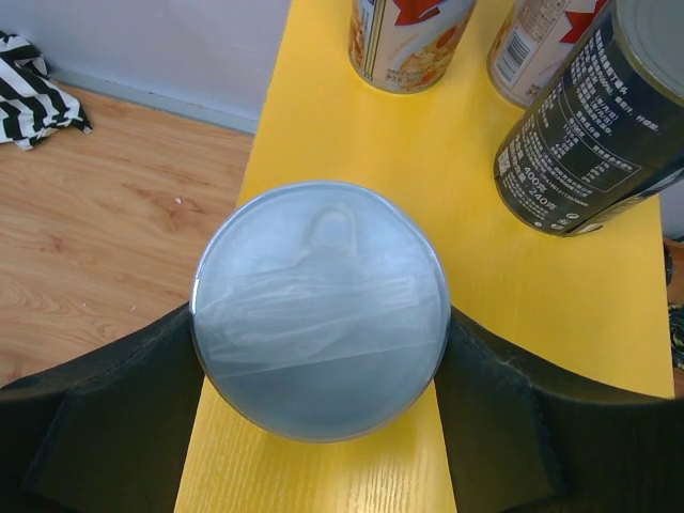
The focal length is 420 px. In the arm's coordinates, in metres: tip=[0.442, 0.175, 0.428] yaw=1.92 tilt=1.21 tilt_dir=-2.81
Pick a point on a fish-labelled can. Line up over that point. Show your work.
Fish-labelled can: at (596, 144)
Where the gripper would land: (320, 308)
Gap right in the image ≈ 0.106 m
Gap up in the image ≈ 0.063 m
Image right, in the arm's axes = (cos(yaw), sin(yaw)) = (cos(1.92), sin(1.92)) = (-0.342, 0.940)
Image up, in the arm's axes = (-sin(yaw), cos(yaw)) = (-0.940, -0.342)
Move = gap right × image right + gap up × image up = 0.106 × (-0.342, 0.940) + 0.063 × (-0.940, -0.342) = (-0.095, 0.078) m
Goal = tip + move = (0.442, 0.175) + (-0.095, 0.078) = (0.347, 0.253) m
Length of the move = √((-0.095)² + 0.078²) = 0.123 m
Already lined up (within 0.02 m)? 0.123 ≥ 0.02, so no
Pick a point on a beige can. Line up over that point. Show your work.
Beige can: at (540, 31)
Where the gripper would land: (320, 308)
Gap right in the image ≈ 0.108 m
Gap up in the image ≈ 0.144 m
Image right, in the arm's axes = (cos(yaw), sin(yaw)) = (cos(1.92), sin(1.92)) = (-0.342, 0.940)
Image up, in the arm's axes = (-sin(yaw), cos(yaw)) = (-0.940, -0.342)
Move = gap right × image right + gap up × image up = 0.108 × (-0.342, 0.940) + 0.144 × (-0.940, -0.342) = (-0.172, 0.052) m
Goal = tip + move = (0.442, 0.175) + (-0.172, 0.052) = (0.270, 0.227) m
Length of the move = √((-0.172)² + 0.052²) = 0.180 m
Already lined up (within 0.02 m)? 0.180 ≥ 0.02, so no
